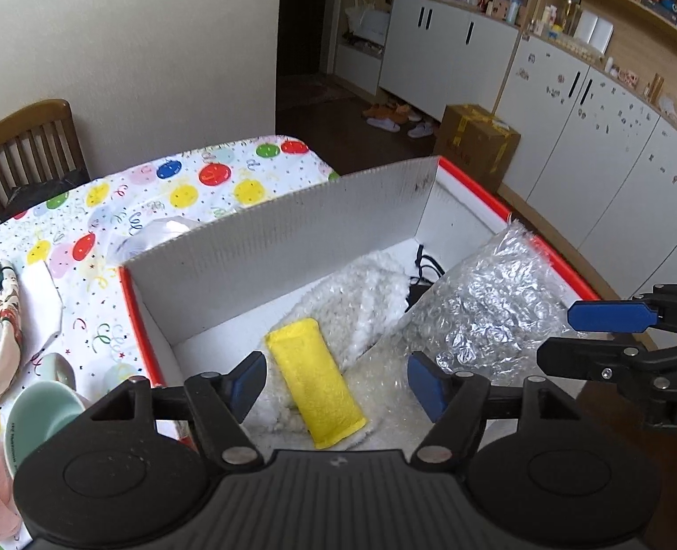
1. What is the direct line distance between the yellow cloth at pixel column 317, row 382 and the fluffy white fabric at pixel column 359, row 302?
approximately 2.6 inches
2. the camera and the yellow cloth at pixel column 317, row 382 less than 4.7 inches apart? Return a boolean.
false
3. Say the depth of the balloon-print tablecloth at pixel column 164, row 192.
approximately 14.5 inches
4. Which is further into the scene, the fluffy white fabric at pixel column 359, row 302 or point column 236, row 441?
the fluffy white fabric at pixel column 359, row 302
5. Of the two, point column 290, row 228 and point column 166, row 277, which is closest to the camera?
point column 166, row 277
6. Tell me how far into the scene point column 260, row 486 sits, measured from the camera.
approximately 1.9 inches
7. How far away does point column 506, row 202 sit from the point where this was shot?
approximately 67.2 inches
